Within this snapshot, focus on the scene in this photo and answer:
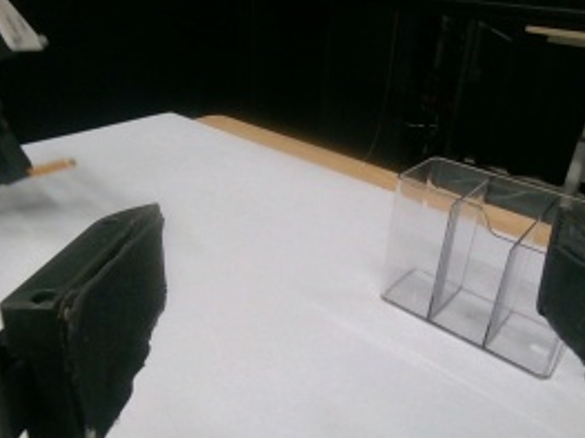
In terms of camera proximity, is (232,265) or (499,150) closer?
(232,265)

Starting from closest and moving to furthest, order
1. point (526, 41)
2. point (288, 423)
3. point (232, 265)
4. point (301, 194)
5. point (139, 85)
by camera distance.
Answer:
1. point (288, 423)
2. point (232, 265)
3. point (301, 194)
4. point (139, 85)
5. point (526, 41)

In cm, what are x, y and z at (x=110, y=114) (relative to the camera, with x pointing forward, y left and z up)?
(141.2, 53.0, 30.5)

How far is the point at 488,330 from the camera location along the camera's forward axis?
12.50 inches

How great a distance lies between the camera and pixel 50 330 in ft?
0.21

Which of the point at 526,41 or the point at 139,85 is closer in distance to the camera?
the point at 139,85

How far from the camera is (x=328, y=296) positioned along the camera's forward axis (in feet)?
1.23

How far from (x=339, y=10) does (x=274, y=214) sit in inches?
44.82

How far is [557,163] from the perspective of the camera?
80.35 inches

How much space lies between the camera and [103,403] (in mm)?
74

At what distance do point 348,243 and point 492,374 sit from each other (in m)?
0.17

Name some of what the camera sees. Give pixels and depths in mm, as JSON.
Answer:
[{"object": "organizer", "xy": [479, 267], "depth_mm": 306}]

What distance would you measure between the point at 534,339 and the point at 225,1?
153.7cm

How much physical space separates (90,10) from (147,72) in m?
0.25

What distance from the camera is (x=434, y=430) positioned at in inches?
10.63

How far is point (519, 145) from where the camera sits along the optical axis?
2123 millimetres

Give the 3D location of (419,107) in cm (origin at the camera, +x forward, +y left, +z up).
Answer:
(196.3, -52.1, 45.7)

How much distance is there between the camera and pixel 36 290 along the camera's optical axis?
0.07 meters
